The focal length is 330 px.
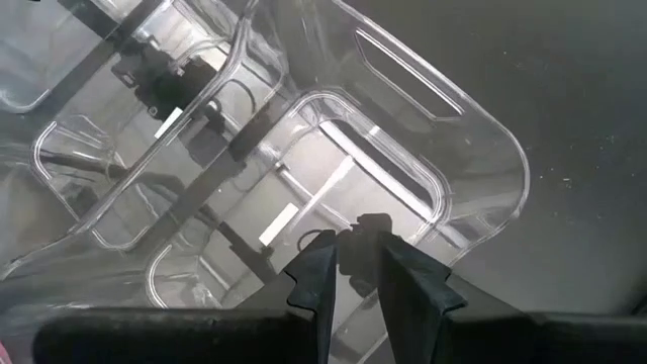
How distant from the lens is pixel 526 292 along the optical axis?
0.237m

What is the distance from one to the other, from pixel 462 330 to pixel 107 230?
1.049 feet

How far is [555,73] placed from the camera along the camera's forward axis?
0.258 m

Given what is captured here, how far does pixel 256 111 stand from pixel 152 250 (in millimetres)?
149

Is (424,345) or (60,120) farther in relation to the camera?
(60,120)

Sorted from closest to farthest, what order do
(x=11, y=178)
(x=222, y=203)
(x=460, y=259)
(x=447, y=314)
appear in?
1. (x=447, y=314)
2. (x=460, y=259)
3. (x=222, y=203)
4. (x=11, y=178)

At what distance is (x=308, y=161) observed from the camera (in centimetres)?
27.2

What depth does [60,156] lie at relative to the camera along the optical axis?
0.306m

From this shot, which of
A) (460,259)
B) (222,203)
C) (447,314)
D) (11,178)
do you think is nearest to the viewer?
(447,314)

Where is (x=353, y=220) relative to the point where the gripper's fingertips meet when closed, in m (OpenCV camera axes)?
(0.011, 0.011, 0.150)

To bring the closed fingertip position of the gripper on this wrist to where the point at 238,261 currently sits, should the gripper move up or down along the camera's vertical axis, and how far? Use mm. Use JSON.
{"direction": "down", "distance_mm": 45}

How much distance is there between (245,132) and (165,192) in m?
0.088

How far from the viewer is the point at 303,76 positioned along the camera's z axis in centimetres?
27.8

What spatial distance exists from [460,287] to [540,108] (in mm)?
248

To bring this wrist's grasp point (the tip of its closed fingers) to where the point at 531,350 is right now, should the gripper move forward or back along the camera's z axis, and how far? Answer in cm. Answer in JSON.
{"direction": "back", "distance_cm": 7.1}

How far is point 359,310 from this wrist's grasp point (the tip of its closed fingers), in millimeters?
162

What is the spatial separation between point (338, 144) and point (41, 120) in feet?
0.952

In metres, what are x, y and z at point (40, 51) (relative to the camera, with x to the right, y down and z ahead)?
(-0.287, -0.133, 0.327)

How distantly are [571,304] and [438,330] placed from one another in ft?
0.780

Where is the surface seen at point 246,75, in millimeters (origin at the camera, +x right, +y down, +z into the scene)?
(-70, -95, 289)

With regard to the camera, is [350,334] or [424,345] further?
[350,334]

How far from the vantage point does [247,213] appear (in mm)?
272

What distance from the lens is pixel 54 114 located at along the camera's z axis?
31.4 centimetres

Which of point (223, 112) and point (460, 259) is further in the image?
point (223, 112)

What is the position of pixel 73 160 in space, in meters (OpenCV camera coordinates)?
(-0.236, -0.021, 0.304)

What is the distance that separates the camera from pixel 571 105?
0.253 metres

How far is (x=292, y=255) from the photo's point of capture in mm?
263
